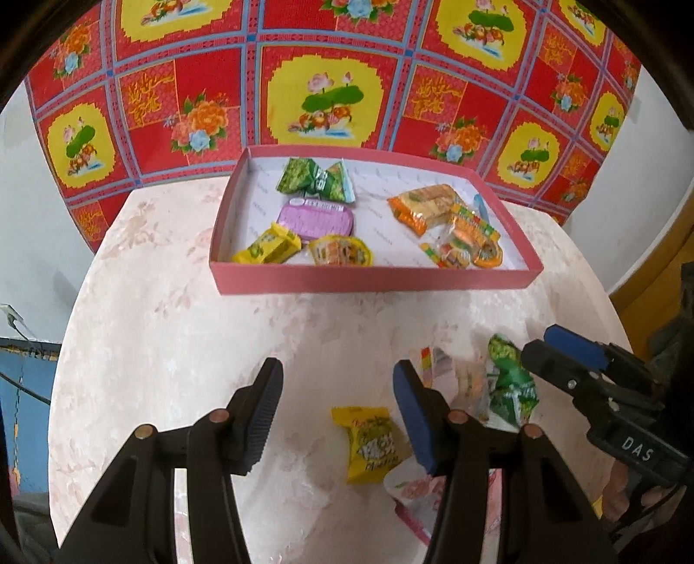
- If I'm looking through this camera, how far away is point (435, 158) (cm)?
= 28.0
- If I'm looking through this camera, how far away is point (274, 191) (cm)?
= 24.2
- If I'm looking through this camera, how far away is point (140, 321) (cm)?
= 14.8
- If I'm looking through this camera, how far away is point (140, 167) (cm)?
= 21.7
